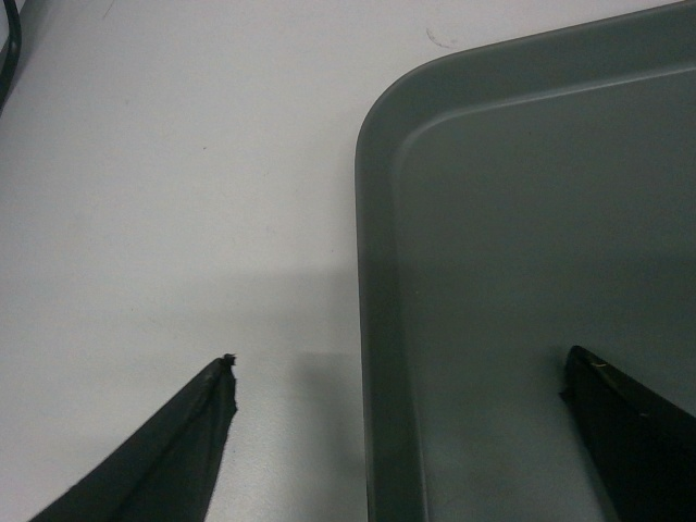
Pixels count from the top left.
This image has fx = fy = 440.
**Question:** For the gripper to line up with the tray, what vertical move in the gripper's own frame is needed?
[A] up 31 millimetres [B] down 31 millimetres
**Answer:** A

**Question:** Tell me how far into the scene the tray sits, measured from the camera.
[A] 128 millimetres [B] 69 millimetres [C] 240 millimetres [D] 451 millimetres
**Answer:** A

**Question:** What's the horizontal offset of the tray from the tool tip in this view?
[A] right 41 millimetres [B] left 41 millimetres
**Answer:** A

